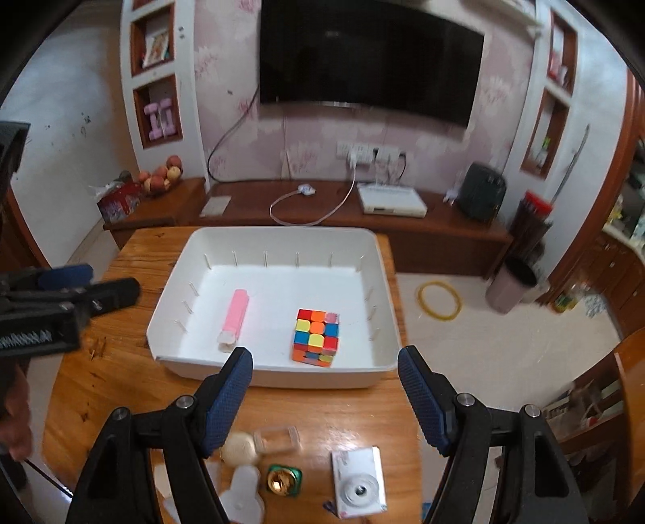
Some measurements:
Input: Give the 3D distance separating point x=506, y=223 and the white bin located at x=177, y=278. Answer in m. Use a full sentence.
Output: The real-world distance between point x=506, y=223 and the white bin located at x=177, y=278 is approximately 1.814 m.
Input: Point x=148, y=130 from point x=248, y=346, distance, in m? Use a full sentence.
Output: As the crow flies, point x=148, y=130 to point x=248, y=346 is 1.381 m.
Input: please estimate depth for the white bin located at x=177, y=278
Answer in m. Use a full sentence.
Output: As far as I can tell, the white bin located at x=177, y=278 is 0.327 m from the camera.
Input: Quick check: how far is point x=445, y=302 from point x=224, y=402, in m? Use a full sentence.
Output: The Euclidean distance from point x=445, y=302 to point x=224, y=402 measures 1.354 m.
Input: How far from the camera would you say point x=248, y=346 is, in m? Use a full sentence.
Output: The scene depth at point x=248, y=346 is 0.341 m.
Input: Point x=224, y=402 or point x=380, y=194, which one's closer? Use a full sentence.
Output: When point x=380, y=194 and point x=224, y=402 are compared by distance to the camera, the closer is point x=224, y=402.
